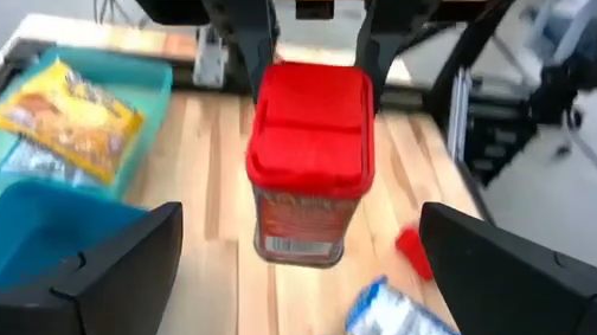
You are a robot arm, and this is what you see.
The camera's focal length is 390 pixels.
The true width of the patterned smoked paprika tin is 4.6 cm.
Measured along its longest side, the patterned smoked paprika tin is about 9.6 cm.
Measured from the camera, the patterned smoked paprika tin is 13.9 cm away.
